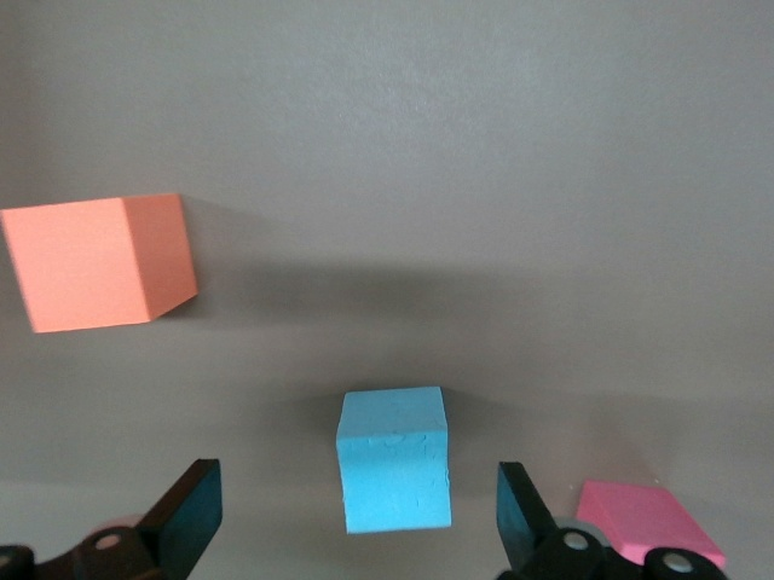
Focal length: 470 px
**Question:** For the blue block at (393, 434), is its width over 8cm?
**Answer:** No

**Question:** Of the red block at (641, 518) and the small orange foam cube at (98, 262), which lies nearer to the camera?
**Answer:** small orange foam cube

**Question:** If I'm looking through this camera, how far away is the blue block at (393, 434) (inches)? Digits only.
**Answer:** 9.8

